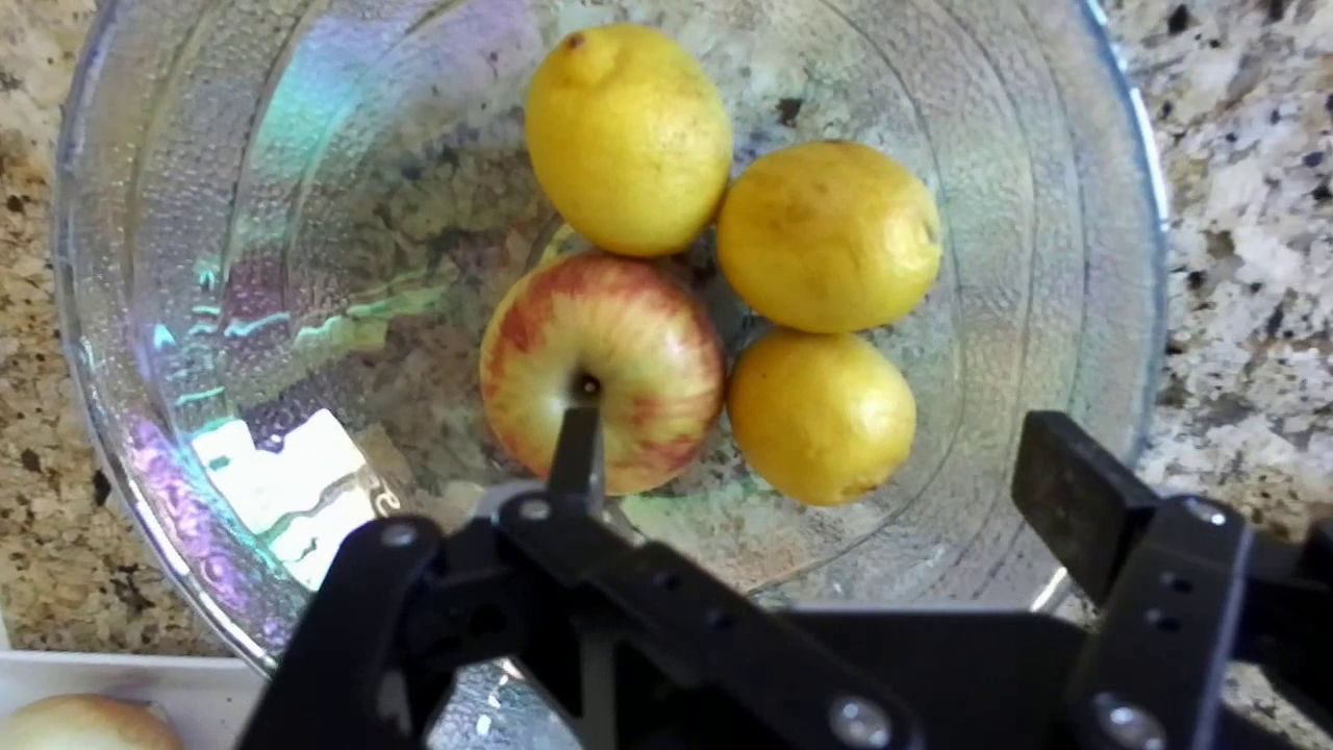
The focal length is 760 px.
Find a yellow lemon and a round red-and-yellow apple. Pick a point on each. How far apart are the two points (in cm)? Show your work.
Yellow lemon: at (821, 404), depth ≈ 22.5 cm
Round red-and-yellow apple: at (599, 340), depth ≈ 23.1 cm
Difference in the image plane ≈ 6.9 cm
Depth difference = 23.1 - 22.5 = 0.6 cm
Straight-line distance = √(difference in the image plane² + depth difference²) = √(6.9² + 0.6²) = 6.9 cm
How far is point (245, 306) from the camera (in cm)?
25.8
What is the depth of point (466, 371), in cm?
31.6
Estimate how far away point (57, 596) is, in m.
0.38
